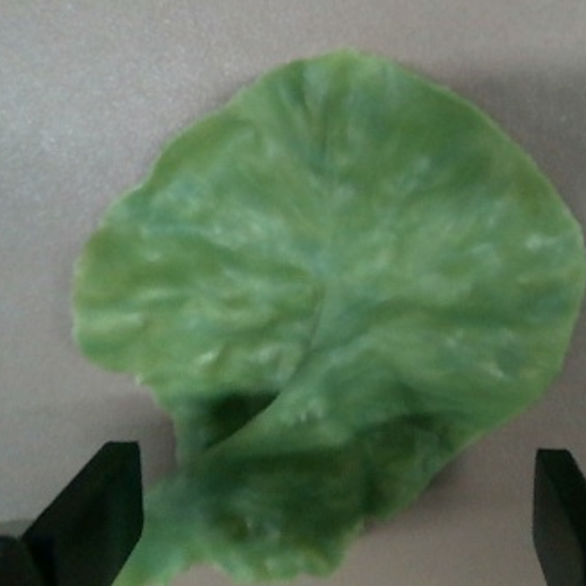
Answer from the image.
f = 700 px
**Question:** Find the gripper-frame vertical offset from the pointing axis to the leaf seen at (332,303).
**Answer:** It's 4.1 centimetres up in the gripper's frame.

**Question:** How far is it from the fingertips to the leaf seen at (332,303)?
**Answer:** Distance is 4.2 centimetres.

